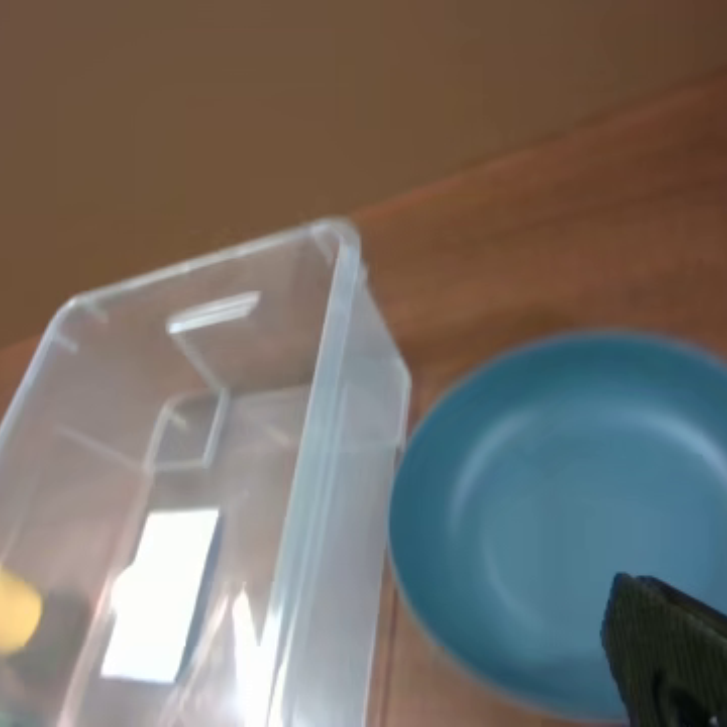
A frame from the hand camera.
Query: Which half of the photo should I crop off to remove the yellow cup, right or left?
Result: left
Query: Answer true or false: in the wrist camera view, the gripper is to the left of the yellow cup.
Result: false
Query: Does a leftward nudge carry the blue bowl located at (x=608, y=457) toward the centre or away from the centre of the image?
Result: toward the centre
